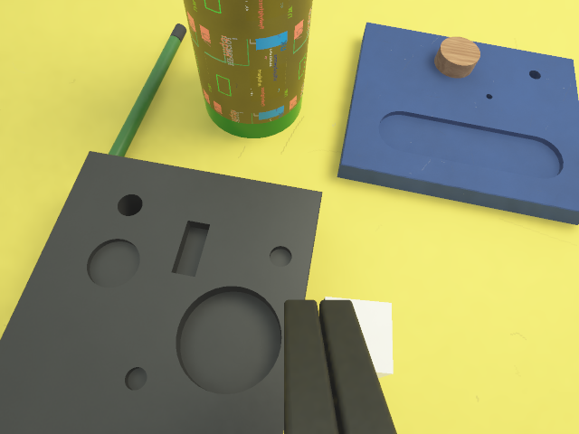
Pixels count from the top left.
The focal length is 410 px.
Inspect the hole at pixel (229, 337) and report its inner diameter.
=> Around 44 mm
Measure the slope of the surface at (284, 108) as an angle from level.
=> Around 90°
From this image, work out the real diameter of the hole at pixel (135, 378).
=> Around 9 mm
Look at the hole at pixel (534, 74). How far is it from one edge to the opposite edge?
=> Around 8 mm
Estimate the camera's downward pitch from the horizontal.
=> Around 64°
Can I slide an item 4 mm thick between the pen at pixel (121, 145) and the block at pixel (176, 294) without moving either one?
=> Yes
